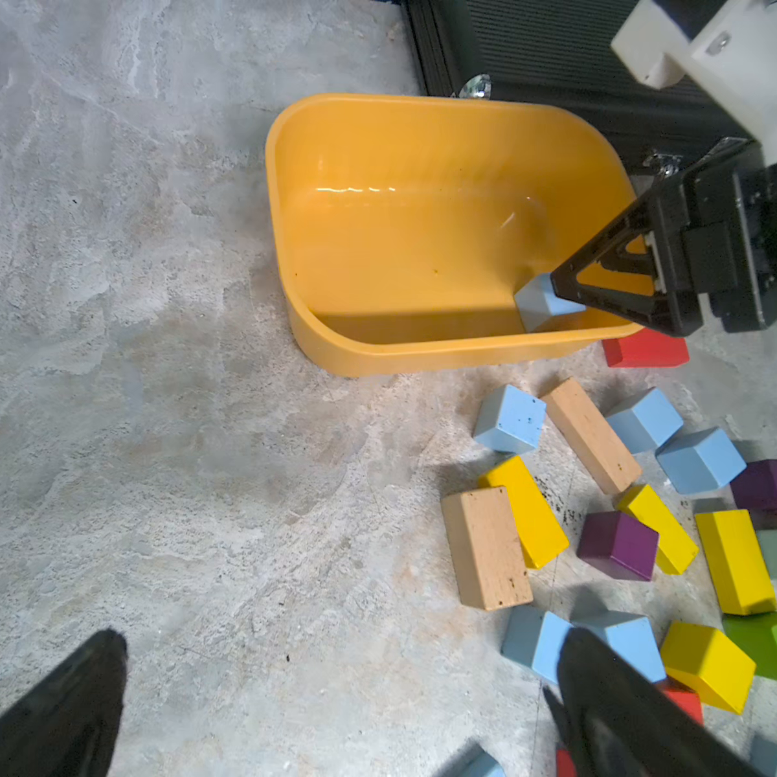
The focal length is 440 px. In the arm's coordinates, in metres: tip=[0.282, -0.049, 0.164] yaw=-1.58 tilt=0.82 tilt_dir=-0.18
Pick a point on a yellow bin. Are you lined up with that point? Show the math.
Yellow bin: at (433, 198)
Going straight down, the gripper lands at: (289, 591)
Gap right in the image: about 0.101 m
Gap up in the image: about 0.262 m
Image right, in the arm's axes = (cos(yaw), sin(yaw)) = (cos(-1.58), sin(-1.58)) = (-0.009, -1.000)
Image up, in the arm's axes = (-sin(yaw), cos(yaw)) = (1.000, -0.009)
Move = gap right * image right + gap up * image up = 0.101 * (-0.009, -1.000) + 0.262 * (1.000, -0.009) = (0.261, -0.103) m
Target = tip + move = (0.282, -0.049) + (0.261, -0.103) = (0.543, -0.152) m
Length of the move = sqrt(0.261^2 + (-0.103)^2) = 0.281 m
Lined up (within 0.02 m)? 0.281 >= 0.02, so no
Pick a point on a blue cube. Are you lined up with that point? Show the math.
Blue cube: at (700, 460)
Going straight down, the gripper lands at: (289, 591)
Gap right in the image: about 0.265 m
Gap up in the image: about 0.072 m
Image right, in the arm's axes = (cos(yaw), sin(yaw)) = (cos(-1.58), sin(-1.58)) = (-0.009, -1.000)
Image up, in the arm's axes = (-sin(yaw), cos(yaw)) = (1.000, -0.009)
Move = gap right * image right + gap up * image up = 0.265 * (-0.009, -1.000) + 0.072 * (1.000, -0.009) = (0.070, -0.266) m
Target = tip + move = (0.282, -0.049) + (0.070, -0.266) = (0.352, -0.315) m
Length of the move = sqrt(0.070^2 + (-0.266)^2) = 0.275 m
Lined up (within 0.02 m)? 0.275 >= 0.02, so no
